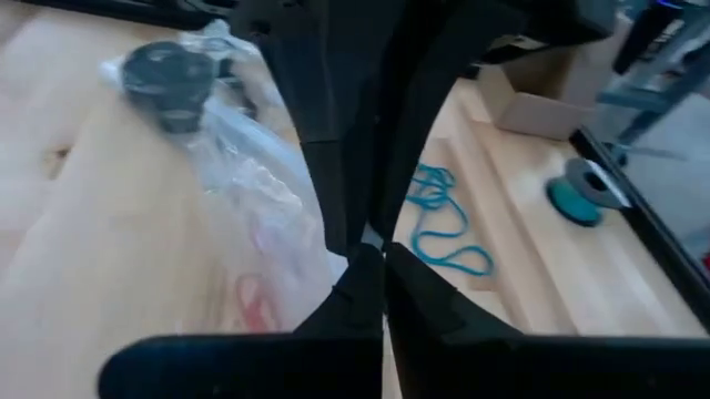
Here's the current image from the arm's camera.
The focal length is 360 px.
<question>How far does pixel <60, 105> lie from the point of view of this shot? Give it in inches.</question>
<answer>11.8 in</answer>
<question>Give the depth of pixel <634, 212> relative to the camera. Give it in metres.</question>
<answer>0.386 m</answer>
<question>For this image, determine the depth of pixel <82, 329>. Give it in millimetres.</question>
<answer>203 mm</answer>
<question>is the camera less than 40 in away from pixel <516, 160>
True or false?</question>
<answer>True</answer>
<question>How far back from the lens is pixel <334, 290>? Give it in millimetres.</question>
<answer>73 mm</answer>
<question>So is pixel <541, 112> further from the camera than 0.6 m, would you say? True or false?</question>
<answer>False</answer>
